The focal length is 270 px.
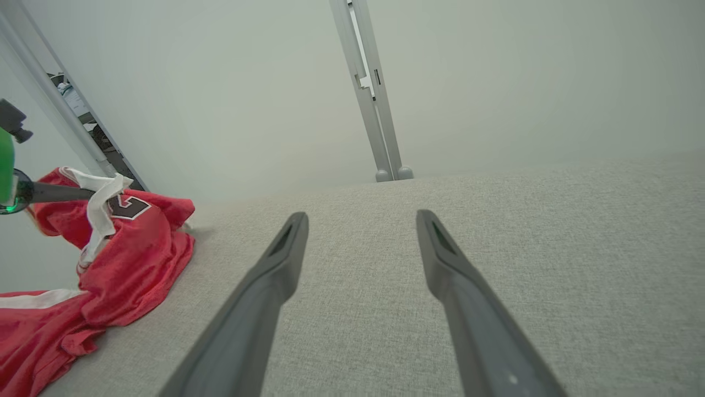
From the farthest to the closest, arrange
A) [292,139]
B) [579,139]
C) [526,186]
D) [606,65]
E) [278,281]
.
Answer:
[292,139]
[579,139]
[606,65]
[526,186]
[278,281]

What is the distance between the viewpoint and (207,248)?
42.0 cm

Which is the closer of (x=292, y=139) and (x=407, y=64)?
(x=407, y=64)

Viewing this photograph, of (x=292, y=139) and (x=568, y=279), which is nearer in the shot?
(x=568, y=279)

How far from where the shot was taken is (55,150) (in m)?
0.767

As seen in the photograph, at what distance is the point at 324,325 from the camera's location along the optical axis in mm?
236

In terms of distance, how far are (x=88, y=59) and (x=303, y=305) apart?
1214 mm

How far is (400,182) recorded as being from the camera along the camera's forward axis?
0.442 metres

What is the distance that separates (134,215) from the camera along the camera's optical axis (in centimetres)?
35.7

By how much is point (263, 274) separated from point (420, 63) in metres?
0.661

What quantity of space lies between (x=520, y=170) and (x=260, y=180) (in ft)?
2.646

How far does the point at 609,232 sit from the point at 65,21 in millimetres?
1456

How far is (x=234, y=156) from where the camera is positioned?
3.065 feet

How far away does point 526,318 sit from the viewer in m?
0.192

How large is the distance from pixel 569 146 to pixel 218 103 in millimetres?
961

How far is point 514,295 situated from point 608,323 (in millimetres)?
57

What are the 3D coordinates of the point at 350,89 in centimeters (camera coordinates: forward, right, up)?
(70.2, -0.4, 28.0)

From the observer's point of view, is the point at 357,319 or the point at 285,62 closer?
the point at 357,319

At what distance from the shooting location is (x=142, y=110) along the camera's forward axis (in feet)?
3.076

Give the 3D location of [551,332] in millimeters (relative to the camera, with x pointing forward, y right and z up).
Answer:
(180, 135, -91)

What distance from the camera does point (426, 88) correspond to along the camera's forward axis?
646mm

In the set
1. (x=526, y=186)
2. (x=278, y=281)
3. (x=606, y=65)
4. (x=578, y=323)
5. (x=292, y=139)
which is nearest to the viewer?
(x=278, y=281)

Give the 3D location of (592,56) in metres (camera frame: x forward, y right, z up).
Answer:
(0.523, 0.480, 0.282)
